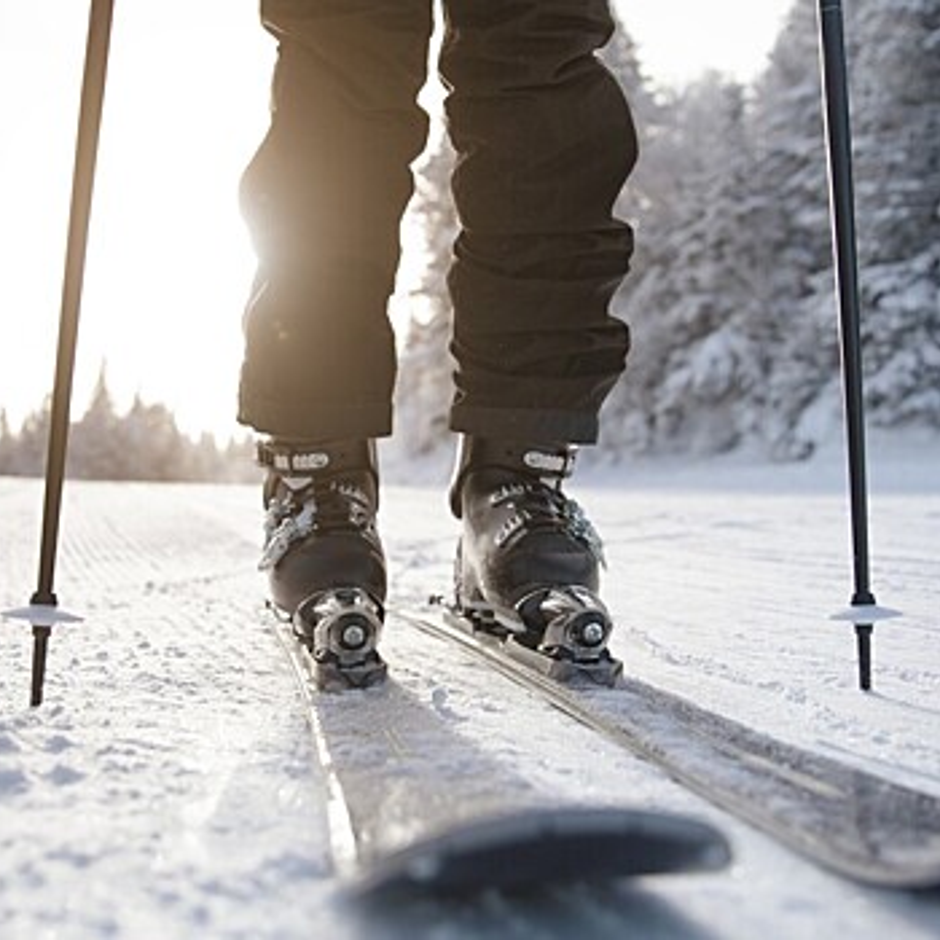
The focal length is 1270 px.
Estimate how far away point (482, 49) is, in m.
1.24
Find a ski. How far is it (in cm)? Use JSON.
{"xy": [868, 804], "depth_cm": 65.0}
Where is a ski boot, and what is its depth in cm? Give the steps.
Pixel: (326, 554)
Edge pixels: (310, 444), (345, 686)
Apparent size = √((345 − 310)² + (686 − 444)²) = 245 px
Real size ≈ 21.5 cm
Distance from the camera = focal length × real size ÷ apparent size = 1270 × 21.5 ÷ 245 = 111.4 cm
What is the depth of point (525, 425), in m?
1.22
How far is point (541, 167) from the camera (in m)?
1.23
